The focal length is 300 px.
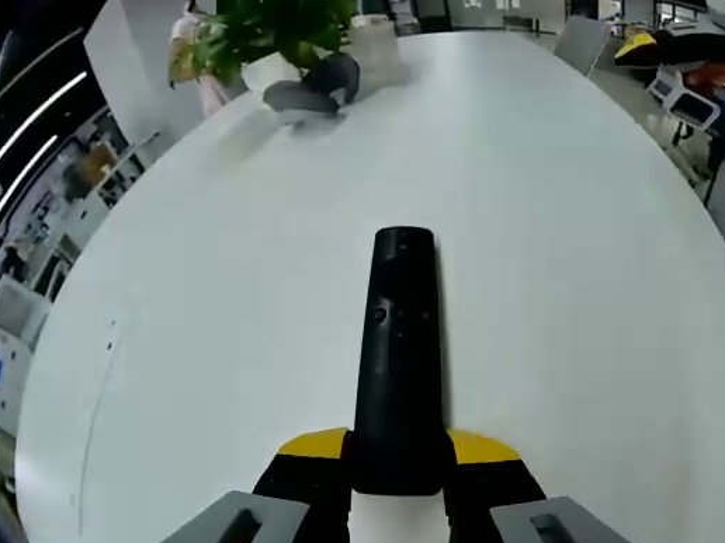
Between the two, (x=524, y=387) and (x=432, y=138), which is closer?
(x=524, y=387)

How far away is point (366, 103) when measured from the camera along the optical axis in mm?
410

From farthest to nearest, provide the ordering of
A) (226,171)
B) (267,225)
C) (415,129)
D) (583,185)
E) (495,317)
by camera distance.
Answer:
(226,171), (415,129), (267,225), (583,185), (495,317)

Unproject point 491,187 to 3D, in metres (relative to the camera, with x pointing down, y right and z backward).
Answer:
(-0.067, 0.099, -0.212)

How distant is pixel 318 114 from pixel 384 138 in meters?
0.129

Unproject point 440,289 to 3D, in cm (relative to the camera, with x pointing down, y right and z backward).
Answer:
(1.0, 4.4, -16.5)

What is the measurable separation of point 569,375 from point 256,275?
21.7 centimetres

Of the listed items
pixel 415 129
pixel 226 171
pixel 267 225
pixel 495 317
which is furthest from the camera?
pixel 226 171

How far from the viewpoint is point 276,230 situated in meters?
0.249

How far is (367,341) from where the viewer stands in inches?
5.13

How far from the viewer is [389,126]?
0.327 m

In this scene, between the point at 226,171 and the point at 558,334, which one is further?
the point at 226,171

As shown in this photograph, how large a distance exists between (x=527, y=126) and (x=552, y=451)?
31.2 cm

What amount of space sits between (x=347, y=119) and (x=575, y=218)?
1.054 ft

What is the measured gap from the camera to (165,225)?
1.159 ft

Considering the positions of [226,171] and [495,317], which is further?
[226,171]

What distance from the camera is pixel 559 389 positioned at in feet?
0.362

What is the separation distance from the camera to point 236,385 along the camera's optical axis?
0.164 meters

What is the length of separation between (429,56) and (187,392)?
802 millimetres

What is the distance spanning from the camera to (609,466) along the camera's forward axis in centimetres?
7.7

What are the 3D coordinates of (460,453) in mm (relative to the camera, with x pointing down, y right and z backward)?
(58, 29, -78)

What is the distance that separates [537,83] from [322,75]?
36.0cm

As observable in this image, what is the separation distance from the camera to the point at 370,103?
1.331ft
